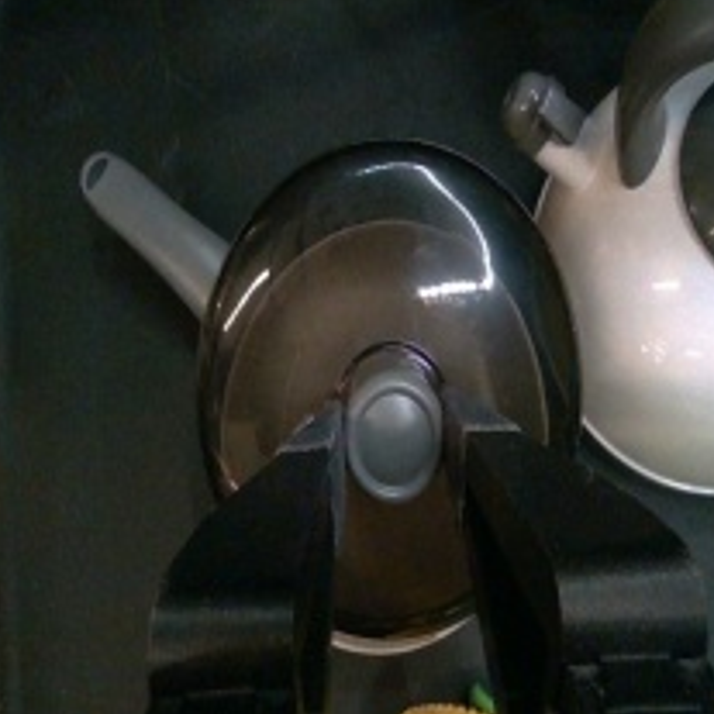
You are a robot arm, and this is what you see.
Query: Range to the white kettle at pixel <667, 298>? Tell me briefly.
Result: Depth: 16.4 cm.
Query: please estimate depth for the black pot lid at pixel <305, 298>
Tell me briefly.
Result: It's about 14.7 cm away.
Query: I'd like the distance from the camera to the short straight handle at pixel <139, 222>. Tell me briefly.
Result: 23.6 cm.
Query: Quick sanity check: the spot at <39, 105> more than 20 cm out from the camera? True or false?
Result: true
